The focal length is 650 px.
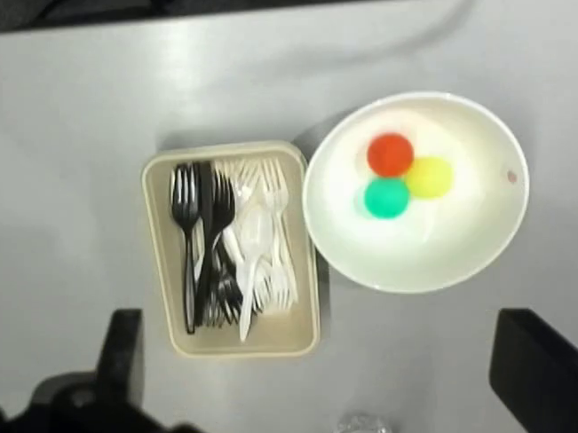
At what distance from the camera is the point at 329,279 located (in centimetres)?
67.6

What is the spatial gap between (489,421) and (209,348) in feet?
1.04

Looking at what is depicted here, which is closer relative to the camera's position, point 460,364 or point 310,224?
point 310,224

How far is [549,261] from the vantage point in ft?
2.18

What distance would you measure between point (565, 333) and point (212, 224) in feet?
1.21

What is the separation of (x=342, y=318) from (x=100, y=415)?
599mm

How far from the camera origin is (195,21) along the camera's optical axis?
588 millimetres

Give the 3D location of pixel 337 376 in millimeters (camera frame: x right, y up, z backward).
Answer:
(52, -176, -720)

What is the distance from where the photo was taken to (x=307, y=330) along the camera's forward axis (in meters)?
0.66

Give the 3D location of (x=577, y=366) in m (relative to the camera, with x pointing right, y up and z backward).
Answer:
(0.055, -0.029, -0.136)

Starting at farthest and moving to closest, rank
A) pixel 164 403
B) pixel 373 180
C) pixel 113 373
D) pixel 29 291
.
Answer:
pixel 164 403, pixel 29 291, pixel 373 180, pixel 113 373

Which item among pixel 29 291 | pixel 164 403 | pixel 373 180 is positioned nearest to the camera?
pixel 373 180

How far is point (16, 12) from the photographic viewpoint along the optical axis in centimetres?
132.4

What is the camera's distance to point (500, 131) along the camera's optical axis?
545 millimetres

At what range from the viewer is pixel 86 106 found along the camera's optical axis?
0.61 metres

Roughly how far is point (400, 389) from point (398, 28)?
0.38 m

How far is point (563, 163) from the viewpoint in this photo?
628 millimetres

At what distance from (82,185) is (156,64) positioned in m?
0.15

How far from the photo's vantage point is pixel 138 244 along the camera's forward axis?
66.7 centimetres

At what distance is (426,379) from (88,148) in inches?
16.93

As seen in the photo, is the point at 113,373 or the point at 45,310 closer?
the point at 113,373

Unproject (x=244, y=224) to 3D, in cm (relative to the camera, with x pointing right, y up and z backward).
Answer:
(-4.4, -0.8, -64.1)

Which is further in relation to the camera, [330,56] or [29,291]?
[29,291]
